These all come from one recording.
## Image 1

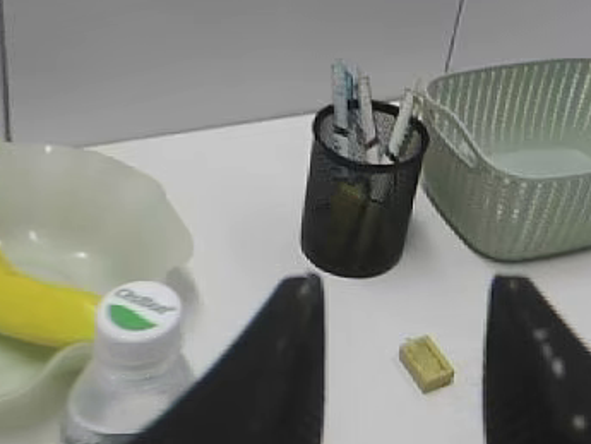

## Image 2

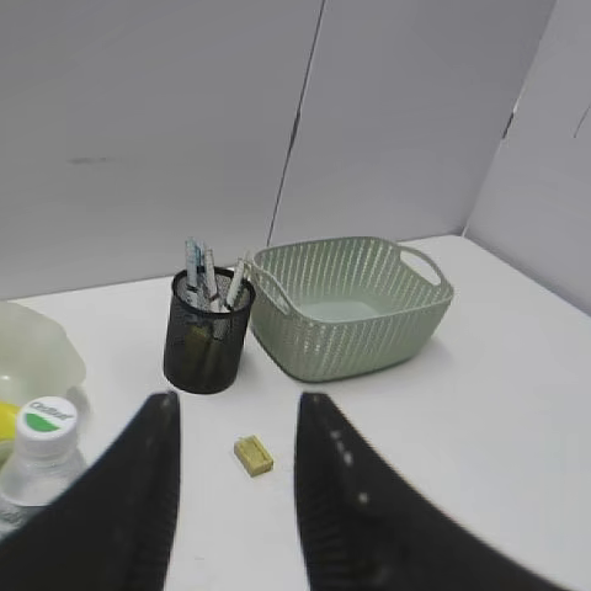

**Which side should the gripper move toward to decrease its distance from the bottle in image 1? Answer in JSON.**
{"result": "left"}

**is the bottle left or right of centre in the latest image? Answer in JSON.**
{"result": "left"}

